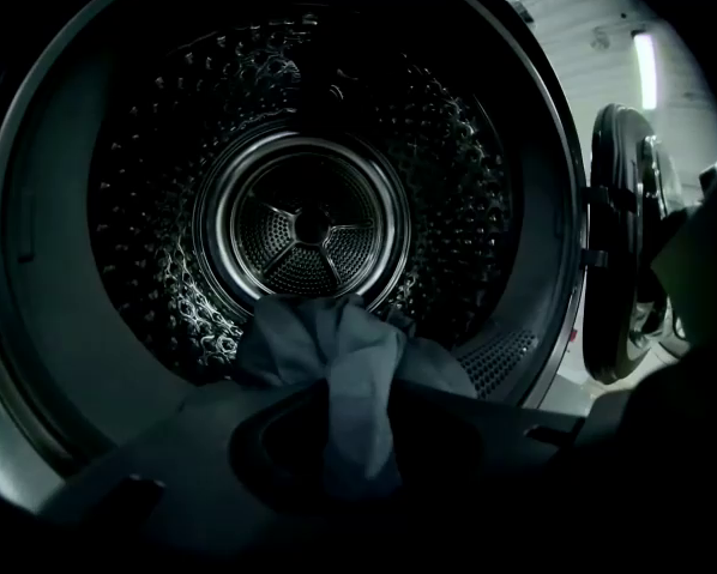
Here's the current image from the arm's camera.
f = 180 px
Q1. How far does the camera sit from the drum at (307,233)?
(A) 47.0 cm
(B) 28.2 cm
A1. (A)

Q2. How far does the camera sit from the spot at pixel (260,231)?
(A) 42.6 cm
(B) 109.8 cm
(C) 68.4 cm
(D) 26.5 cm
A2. (A)

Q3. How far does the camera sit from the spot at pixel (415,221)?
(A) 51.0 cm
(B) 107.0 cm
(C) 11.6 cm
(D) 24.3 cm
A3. (A)

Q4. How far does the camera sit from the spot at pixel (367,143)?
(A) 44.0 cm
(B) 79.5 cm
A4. (A)

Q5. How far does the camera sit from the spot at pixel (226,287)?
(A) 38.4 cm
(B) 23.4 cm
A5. (A)

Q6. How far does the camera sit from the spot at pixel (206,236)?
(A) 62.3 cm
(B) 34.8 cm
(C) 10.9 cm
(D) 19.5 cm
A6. (B)

